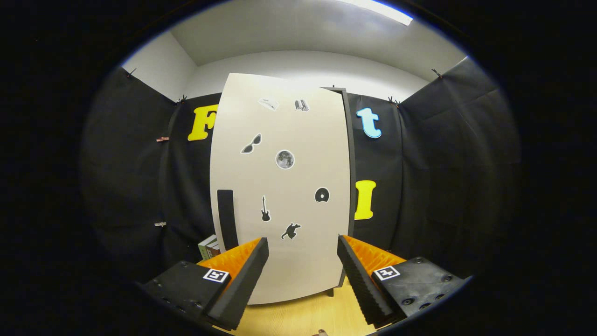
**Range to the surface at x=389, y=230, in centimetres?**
100.6 cm.

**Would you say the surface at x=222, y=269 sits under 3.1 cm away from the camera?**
Nope.

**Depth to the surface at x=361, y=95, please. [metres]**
1.038 m.

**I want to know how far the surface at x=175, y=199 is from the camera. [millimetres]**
775 mm.

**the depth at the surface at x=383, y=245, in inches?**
39.2 in.

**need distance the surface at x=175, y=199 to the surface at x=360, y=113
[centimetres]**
152.5 cm.

